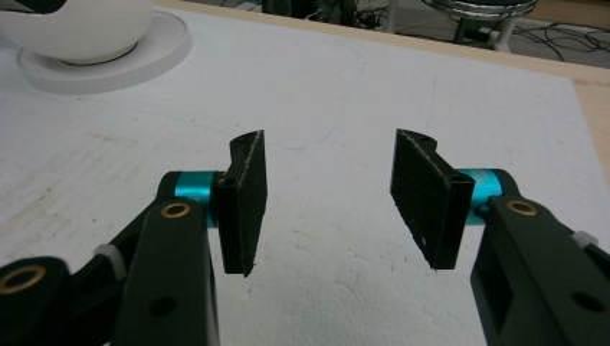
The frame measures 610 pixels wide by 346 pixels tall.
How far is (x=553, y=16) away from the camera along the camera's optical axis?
78.62 inches

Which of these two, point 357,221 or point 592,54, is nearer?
point 357,221

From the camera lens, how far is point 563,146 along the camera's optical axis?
0.239 m

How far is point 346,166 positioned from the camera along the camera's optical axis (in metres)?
0.224

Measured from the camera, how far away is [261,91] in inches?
11.38

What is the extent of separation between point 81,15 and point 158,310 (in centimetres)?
29.9

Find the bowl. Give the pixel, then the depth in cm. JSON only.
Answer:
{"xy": [78, 28], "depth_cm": 26.0}

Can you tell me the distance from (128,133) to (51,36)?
0.350 ft

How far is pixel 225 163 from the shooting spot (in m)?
0.227

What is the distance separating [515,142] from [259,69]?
0.236 m

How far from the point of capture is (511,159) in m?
0.229

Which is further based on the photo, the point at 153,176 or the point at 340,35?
the point at 340,35

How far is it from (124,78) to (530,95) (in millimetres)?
376

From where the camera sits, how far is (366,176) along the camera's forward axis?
0.714ft

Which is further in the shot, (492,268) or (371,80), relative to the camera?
(371,80)

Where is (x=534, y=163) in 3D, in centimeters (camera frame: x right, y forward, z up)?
(16.8, 22.6, 0.6)

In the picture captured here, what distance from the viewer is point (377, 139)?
24.4 centimetres

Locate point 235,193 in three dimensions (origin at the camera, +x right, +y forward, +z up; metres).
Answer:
(-0.018, 0.079, -0.005)
